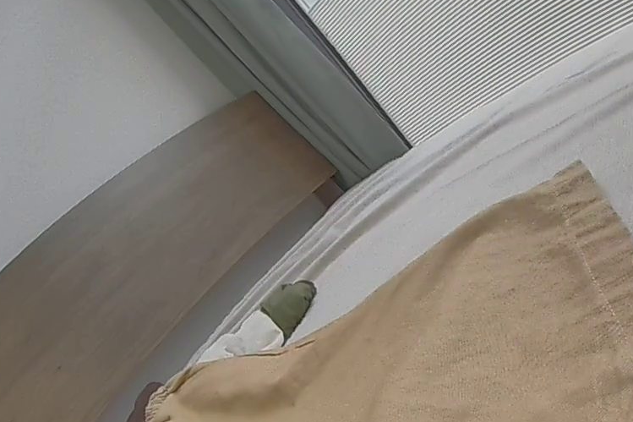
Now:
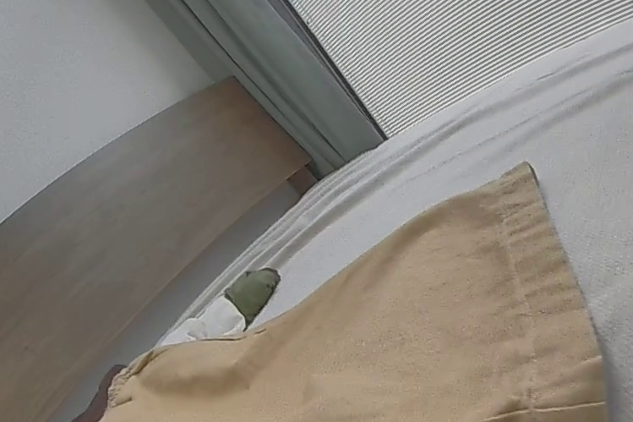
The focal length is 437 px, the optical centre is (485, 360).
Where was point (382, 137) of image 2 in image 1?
[407, 145]
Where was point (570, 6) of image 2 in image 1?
[590, 3]
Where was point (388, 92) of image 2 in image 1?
[410, 102]
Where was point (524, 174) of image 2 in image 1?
[580, 173]
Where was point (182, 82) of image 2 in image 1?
[204, 98]
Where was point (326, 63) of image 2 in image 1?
[347, 73]
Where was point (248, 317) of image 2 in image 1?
[286, 331]
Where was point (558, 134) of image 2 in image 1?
[605, 132]
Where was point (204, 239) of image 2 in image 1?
[234, 254]
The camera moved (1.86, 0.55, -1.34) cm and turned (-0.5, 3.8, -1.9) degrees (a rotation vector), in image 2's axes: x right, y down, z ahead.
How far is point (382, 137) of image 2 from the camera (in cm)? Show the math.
Match in image 1: (407, 145)
Lens distortion: too large to triangulate
Depth: about 127.4 cm
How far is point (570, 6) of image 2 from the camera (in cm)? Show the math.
Match in image 1: (590, 3)
Lens distortion: too large to triangulate
Depth: about 87.8 cm
